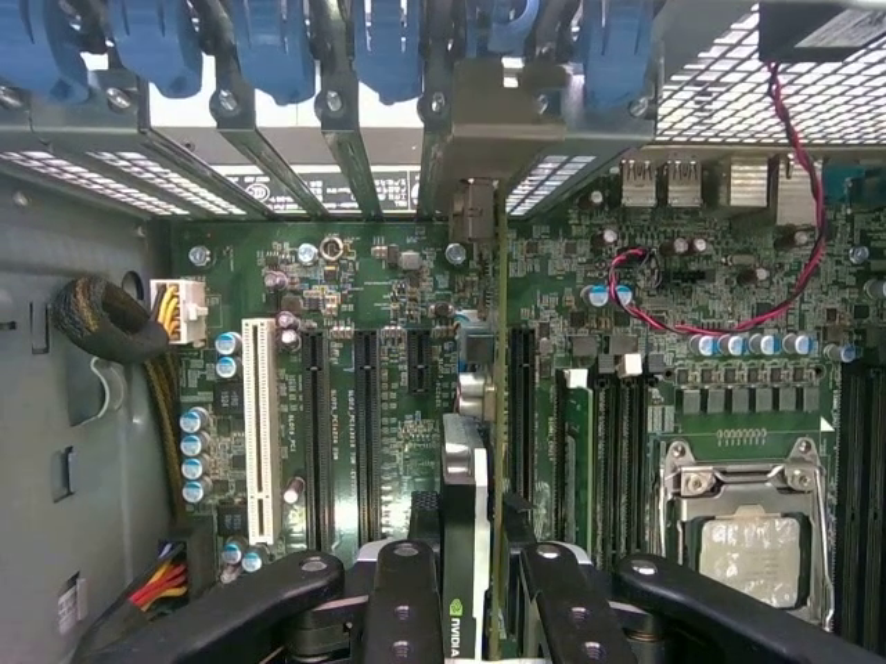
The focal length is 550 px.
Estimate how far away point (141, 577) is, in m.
0.18
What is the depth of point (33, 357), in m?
0.14
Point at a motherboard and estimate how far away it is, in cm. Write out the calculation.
Location: (687, 448)
Edges: (181, 362), (840, 413)
Apparent span = √((840 − 181)² + (413 − 362)²) = 661 px
Real span ≈ 27.4 cm
Depth = focal length × real span ÷ apparent span = 550 × 27.4 ÷ 661 = 22.8 cm
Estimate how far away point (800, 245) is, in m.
0.22
